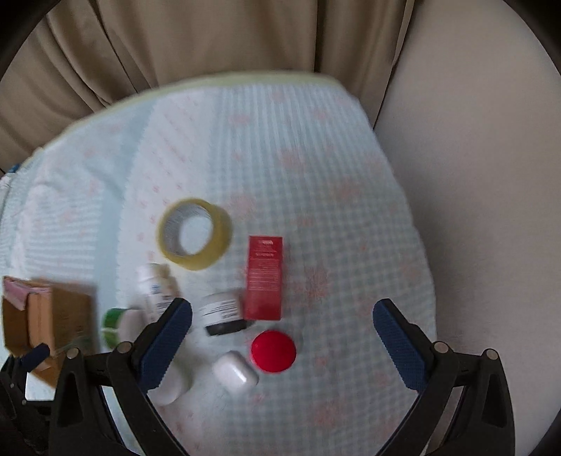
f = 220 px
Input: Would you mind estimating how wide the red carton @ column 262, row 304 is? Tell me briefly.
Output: Somewhere near 3.9 centimetres.
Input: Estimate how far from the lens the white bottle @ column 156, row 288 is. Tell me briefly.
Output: Its depth is about 23.0 centimetres.
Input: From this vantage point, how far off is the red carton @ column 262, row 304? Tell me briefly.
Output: Somewhere near 22.8 centimetres.
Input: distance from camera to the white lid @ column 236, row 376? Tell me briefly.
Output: About 21.6 centimetres from the camera.
